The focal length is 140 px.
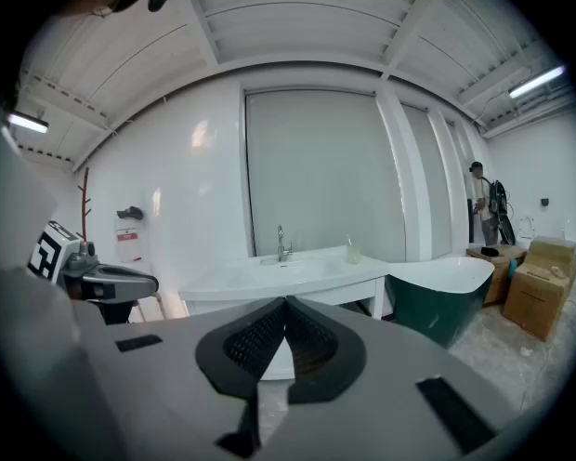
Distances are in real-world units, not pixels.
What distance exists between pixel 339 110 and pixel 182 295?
6.813 feet

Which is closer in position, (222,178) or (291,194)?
(222,178)

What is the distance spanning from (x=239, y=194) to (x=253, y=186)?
20.9 cm

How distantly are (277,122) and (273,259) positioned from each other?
1307mm

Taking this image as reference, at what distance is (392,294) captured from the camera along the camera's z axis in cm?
76.0

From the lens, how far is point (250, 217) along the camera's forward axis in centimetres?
117.8

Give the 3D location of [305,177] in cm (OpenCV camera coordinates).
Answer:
(15.3, -47.0, 120.0)

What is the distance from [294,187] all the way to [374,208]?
80.5 centimetres

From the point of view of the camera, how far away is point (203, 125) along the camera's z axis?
1.006m

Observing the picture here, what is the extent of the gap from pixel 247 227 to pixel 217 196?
339mm

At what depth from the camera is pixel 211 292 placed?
0.546 m

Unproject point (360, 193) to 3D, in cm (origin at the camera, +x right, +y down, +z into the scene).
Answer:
(68.5, -34.9, 122.1)

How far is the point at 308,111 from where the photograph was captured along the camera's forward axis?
47.32 inches

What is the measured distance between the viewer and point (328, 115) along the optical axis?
121.1 centimetres

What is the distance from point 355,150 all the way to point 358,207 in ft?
1.976

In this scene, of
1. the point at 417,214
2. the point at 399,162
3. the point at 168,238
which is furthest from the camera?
the point at 399,162

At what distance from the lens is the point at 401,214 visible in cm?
124.3

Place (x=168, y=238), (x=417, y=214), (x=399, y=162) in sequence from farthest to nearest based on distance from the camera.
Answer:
(x=399, y=162)
(x=417, y=214)
(x=168, y=238)

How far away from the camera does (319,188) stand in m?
1.205

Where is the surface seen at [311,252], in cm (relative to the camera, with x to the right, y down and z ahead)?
(18.2, 16.8, 105.8)

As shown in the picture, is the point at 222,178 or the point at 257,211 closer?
the point at 222,178

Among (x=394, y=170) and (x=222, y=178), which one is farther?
(x=394, y=170)

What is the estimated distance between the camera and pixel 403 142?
107.8 centimetres
